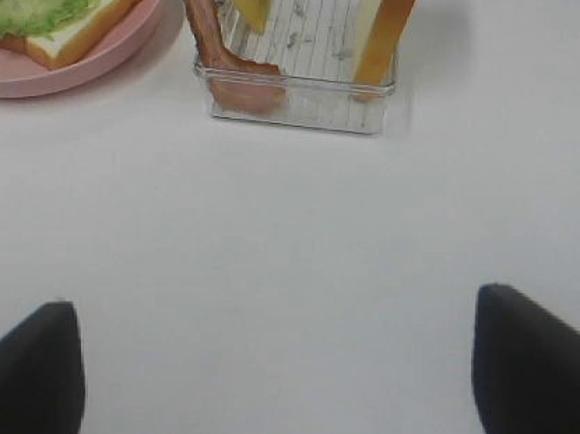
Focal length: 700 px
(1) Relative to the camera, is pixel column 125, row 279 nearer than pixel column 126, row 87?
a) Yes
b) No
Solution: a
(2) Of pixel column 350, row 176 and pixel column 489, row 371, which sits deeper in the scene?
a) pixel column 350, row 176
b) pixel column 489, row 371
Solution: a
(3) What is the distance between the camera and pixel column 523, row 193?
a) 17.7 inches
b) 8.3 inches
Solution: a
(4) From this vantage point, how far off is pixel column 506, row 222?
a) 17.1 inches
b) 11.2 inches
Solution: a
(5) What's the length of the vector from pixel column 523, row 193 to pixel column 506, row 222?
a) 1.8 inches
b) 1.1 inches
Solution: b
(6) Give me the range from the camera to pixel column 447, row 239.
a) 23.8 inches
b) 16.8 inches
c) 33.8 inches
Solution: b
(7) Roughly how far is pixel column 350, row 176 from pixel column 126, row 87 in the actual scene?
a) 7.0 inches
b) 2.7 inches
c) 11.3 inches
d) 4.4 inches
Solution: a
